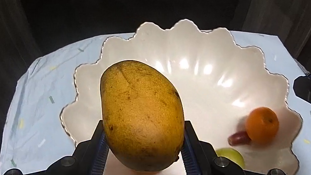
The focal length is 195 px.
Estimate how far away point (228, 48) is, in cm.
27.8
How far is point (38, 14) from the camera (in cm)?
42.6
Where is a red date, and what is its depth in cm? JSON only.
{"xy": [239, 138], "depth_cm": 21.7}
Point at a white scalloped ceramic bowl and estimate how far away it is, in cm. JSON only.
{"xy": [209, 63], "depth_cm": 29.0}
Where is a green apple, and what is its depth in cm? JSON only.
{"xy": [233, 155], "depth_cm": 17.5}
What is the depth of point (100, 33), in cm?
49.6
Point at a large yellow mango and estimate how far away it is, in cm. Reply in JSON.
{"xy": [142, 117], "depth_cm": 9.5}
